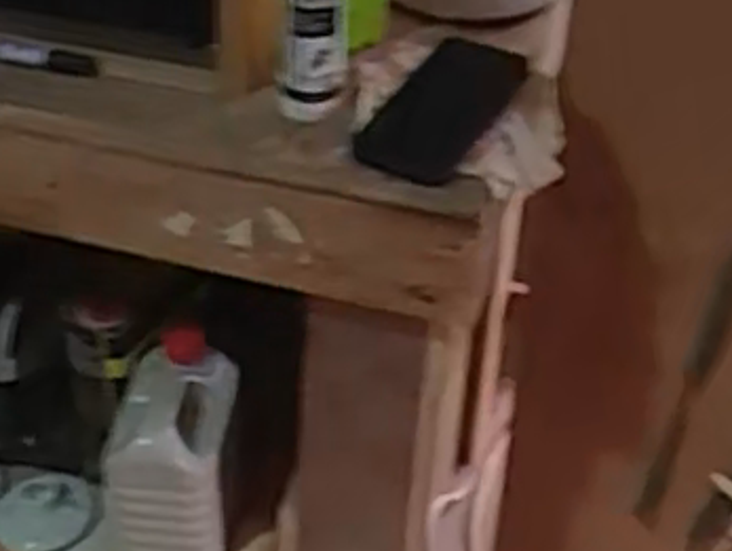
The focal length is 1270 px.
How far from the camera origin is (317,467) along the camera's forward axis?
120.8 centimetres

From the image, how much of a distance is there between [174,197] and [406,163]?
0.188m

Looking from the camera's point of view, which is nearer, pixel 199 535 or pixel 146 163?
pixel 146 163

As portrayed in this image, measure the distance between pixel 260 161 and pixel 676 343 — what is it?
449 mm

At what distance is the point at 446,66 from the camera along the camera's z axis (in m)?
0.990

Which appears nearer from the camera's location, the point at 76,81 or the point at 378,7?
the point at 76,81

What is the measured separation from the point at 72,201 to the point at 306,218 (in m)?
0.197

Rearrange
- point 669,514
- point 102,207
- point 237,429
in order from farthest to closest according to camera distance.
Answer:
point 237,429
point 669,514
point 102,207

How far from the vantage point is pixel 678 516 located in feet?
3.985

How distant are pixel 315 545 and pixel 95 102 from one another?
51.8 centimetres

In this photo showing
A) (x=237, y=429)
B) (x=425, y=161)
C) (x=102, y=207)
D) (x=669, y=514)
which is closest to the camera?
(x=425, y=161)

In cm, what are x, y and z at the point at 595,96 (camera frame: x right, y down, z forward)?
(19.3, -15.1, 106.7)

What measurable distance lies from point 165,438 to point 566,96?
48.0 cm

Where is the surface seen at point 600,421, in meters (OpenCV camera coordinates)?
(0.241, 0.149, 1.341)

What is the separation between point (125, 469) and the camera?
1192 mm

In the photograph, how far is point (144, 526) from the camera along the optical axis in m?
1.243

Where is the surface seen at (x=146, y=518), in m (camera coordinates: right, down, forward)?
(-0.211, 0.232, 1.236)

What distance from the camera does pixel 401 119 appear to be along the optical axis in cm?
92.7

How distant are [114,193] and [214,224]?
0.277 feet

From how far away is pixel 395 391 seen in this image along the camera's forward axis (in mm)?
1135

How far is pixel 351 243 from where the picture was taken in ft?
3.113

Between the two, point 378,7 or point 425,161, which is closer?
point 425,161

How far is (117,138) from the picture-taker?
0.944 meters
